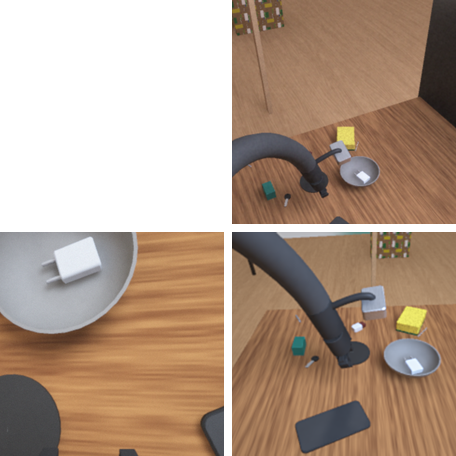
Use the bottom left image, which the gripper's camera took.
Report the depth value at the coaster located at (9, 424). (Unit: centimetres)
Around 21.1 centimetres

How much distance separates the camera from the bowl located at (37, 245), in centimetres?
Around 23.0 centimetres

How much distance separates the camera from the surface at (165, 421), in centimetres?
Around 20.4 centimetres

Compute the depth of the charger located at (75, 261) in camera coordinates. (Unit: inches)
Around 8.3 inches

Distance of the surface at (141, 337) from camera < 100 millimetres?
No

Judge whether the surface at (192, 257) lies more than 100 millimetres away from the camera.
Yes

